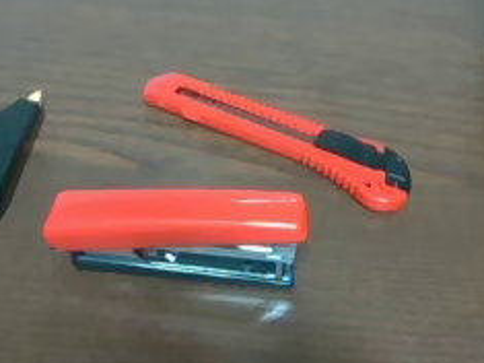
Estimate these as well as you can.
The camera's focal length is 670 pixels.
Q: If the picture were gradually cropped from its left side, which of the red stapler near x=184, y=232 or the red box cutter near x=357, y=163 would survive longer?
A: the red box cutter
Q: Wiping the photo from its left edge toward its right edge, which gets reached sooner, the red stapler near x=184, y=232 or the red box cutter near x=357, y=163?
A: the red stapler
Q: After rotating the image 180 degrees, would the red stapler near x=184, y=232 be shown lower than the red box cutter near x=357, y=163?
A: no
